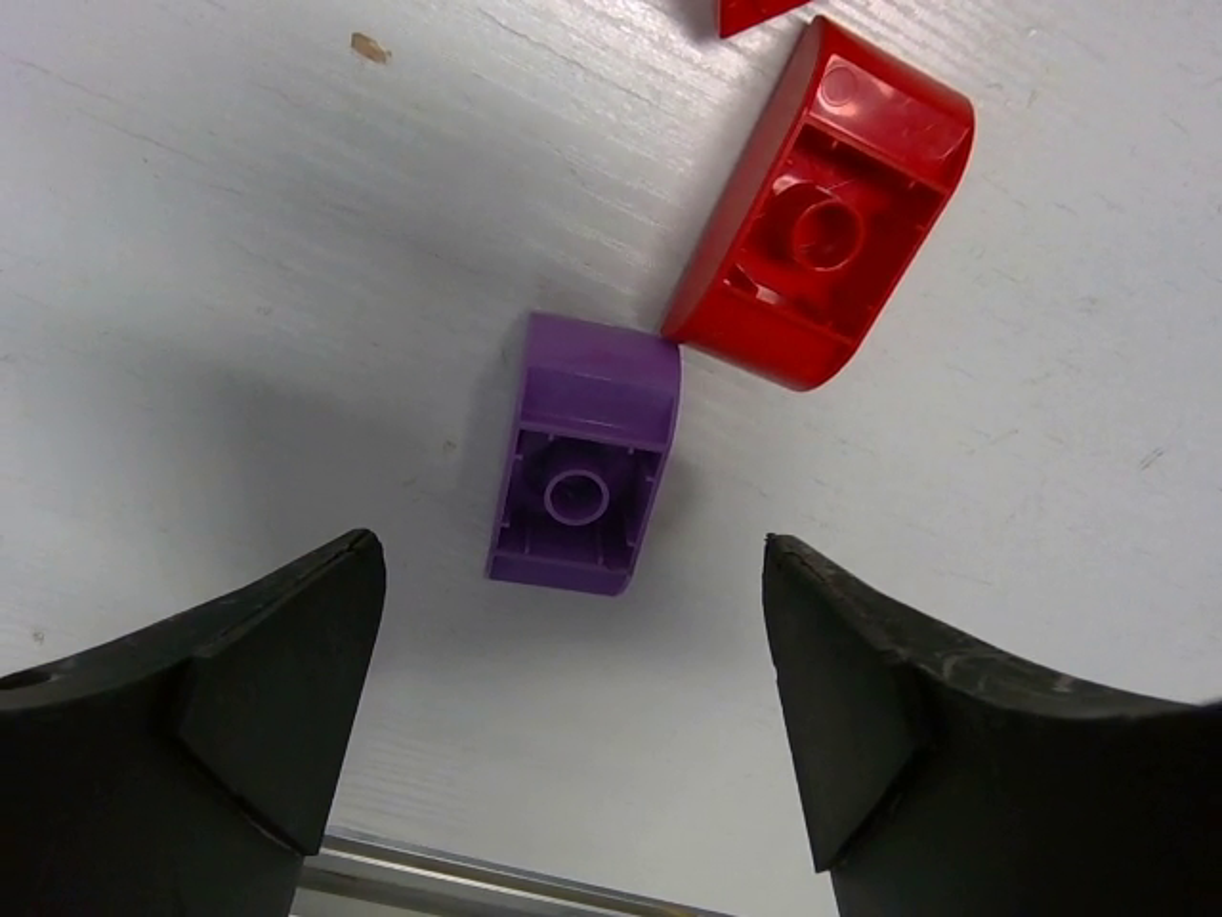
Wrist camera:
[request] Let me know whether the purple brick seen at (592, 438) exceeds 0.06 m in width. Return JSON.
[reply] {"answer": false}
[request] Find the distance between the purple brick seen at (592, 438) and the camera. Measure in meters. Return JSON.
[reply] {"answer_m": 0.14}
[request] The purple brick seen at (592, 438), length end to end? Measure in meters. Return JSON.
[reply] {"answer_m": 0.06}
